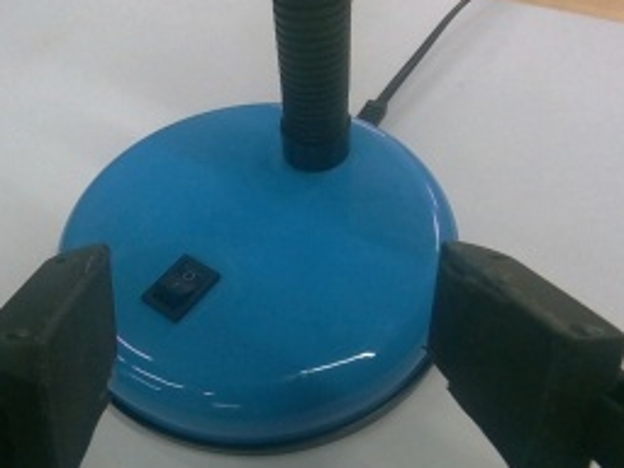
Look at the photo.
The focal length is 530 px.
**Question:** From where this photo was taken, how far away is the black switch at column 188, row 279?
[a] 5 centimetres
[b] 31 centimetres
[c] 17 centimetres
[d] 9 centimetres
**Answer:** c

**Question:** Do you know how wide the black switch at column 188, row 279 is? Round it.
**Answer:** 2 centimetres.

